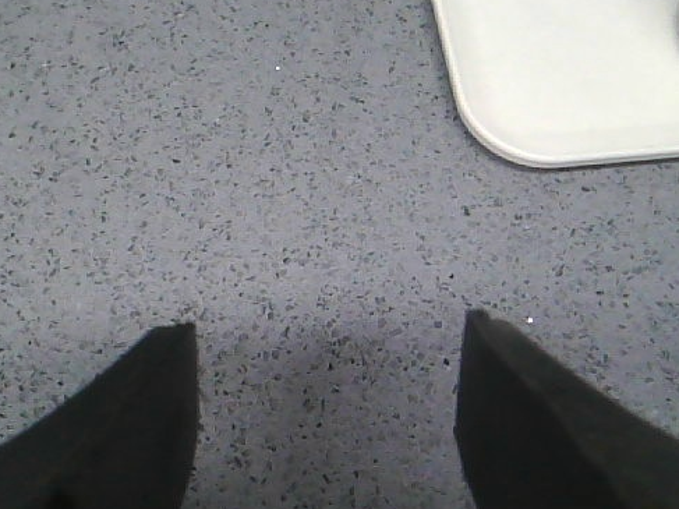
1. Compute the depth of point (570, 246) in camera coordinates. Roughly is fine.
That's 26 cm.
2. Point (570, 246) from point (568, 169), distance? Roughly is fine.
3 cm
3. what is distance of point (423, 141) to the camera
Roughly is fine.
Around 27 cm.
